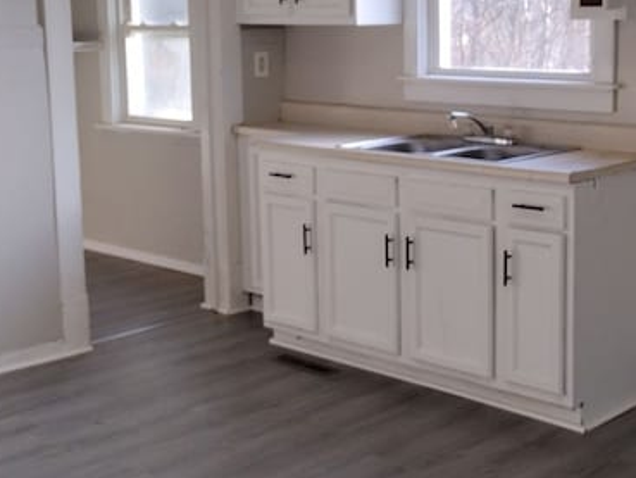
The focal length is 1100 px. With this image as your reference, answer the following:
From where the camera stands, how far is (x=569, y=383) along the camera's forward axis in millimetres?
3621

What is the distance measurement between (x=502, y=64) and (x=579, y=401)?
56.8 inches

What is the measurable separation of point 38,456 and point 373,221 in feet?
4.66

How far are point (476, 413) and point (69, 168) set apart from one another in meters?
1.95

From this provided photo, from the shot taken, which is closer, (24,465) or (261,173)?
(24,465)

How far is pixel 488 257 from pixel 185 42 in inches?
110

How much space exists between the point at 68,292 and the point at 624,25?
248cm

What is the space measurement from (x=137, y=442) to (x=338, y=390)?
0.79 m

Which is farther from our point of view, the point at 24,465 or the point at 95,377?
the point at 95,377

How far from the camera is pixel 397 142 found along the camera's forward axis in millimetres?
4411

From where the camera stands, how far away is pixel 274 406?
13.2 feet

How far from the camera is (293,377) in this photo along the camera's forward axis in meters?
4.32

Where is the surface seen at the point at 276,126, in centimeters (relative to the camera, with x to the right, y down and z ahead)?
(-19, -51, 507)

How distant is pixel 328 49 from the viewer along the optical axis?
511 cm

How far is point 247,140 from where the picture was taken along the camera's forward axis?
5115 mm

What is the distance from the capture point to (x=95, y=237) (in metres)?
6.67

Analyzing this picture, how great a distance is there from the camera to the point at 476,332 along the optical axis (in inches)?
152

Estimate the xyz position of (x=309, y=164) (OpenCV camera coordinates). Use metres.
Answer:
(-0.03, -0.29, 4.38)

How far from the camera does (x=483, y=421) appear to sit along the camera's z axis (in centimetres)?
380

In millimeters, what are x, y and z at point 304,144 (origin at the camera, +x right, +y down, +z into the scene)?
(-55, -379, 4413)

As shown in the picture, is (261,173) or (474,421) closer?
(474,421)
